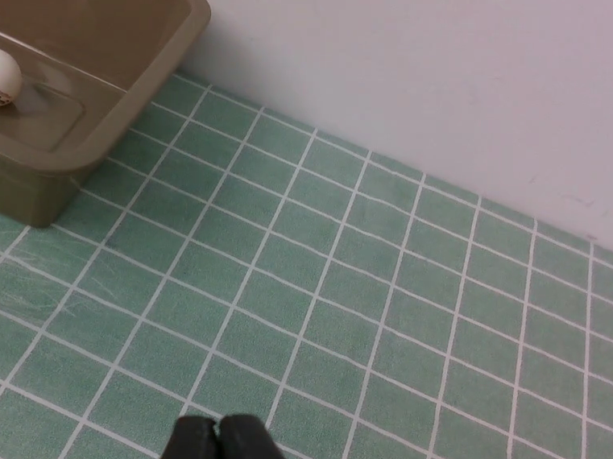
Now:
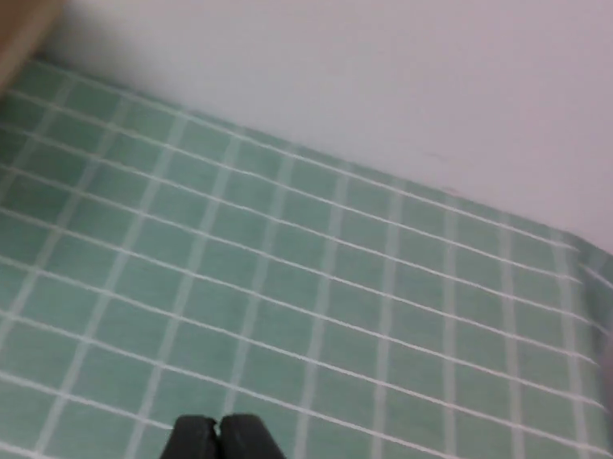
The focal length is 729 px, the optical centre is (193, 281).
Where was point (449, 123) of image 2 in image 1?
[596, 168]
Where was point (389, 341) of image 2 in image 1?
[518, 391]
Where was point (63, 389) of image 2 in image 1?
[188, 396]
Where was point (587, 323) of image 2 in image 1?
out of view
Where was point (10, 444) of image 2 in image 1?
[134, 444]
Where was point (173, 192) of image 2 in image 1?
[302, 212]
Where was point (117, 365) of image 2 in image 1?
[239, 379]
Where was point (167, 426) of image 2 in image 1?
[286, 445]
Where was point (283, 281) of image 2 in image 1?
[409, 313]
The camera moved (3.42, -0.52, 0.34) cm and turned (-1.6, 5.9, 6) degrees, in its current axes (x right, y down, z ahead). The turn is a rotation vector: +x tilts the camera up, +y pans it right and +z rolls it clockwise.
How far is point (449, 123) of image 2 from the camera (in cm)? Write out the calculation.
In image 1: (596, 168)
Lens distortion: small
With the camera's turn undone = (596, 168) rotated by (1.6, -5.9, -6) degrees = (491, 117)
Shift in x = 491 − 449 = 42 px
Pixels from centre = 491 − 193 = 298 px
Depth = (focal length × move right − pixels from centre × move ahead) / shift = (729 × 3.42 − 298 × 0.34) / 42 = (2493.18 − 101.32) / 42 = 2391.86 / 42 = 56.9 cm
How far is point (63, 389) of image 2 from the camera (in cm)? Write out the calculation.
In image 1: (188, 396)
Lens distortion: small
With the camera's turn undone = (188, 396) rotated by (1.6, -5.9, -6) degrees = (124, 380)
Shift in x = 124 − 63 = 61 px
Pixels from centre = 124 − 193 = -69 px
Depth = (focal length × move right − pixels from centre × move ahead) / shift = (729 × 3.42 − (-69) × 0.34) / 61 = (2493.18 − (-23.46)) / 61 = 2516.64 / 61 = 41.3 cm
